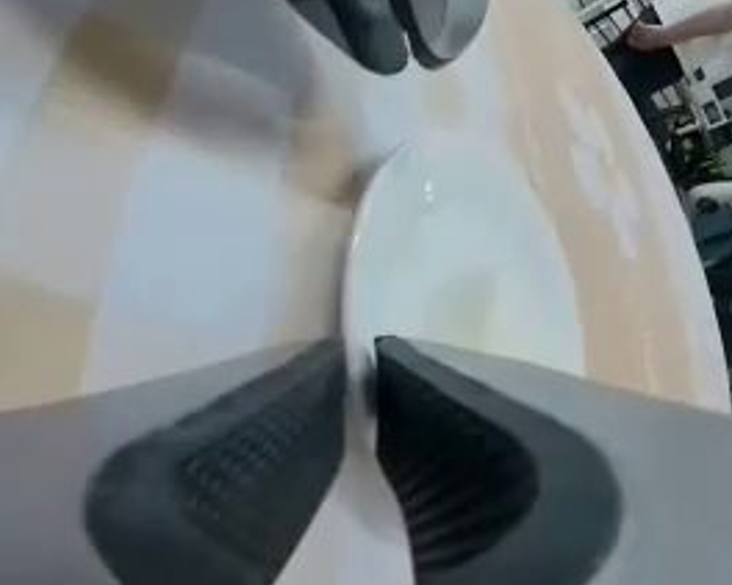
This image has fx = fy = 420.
<question>What distance separates the surface at (203, 20) from the camera?</question>
<answer>105mm.</answer>
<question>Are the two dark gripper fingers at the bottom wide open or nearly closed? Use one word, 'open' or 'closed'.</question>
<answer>Closed</answer>
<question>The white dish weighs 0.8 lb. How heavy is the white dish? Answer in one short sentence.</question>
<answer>The white dish weighs 0.8 lb.</answer>
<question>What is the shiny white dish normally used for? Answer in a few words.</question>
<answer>Holding or serving food</answer>
<question>Please tell me the depth of the plate near (450, 256) as seen from the camera.</question>
<answer>161mm.</answer>
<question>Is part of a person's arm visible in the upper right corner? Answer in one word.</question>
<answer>Yes</answer>
<question>Range to the surface at (533, 95)?</question>
<answer>283mm.</answer>
